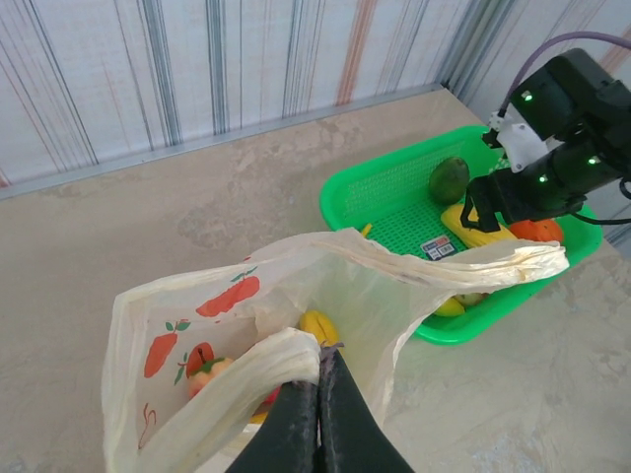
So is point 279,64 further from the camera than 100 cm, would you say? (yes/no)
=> no
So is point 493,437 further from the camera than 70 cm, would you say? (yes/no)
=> no
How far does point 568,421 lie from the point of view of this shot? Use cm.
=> 48.0
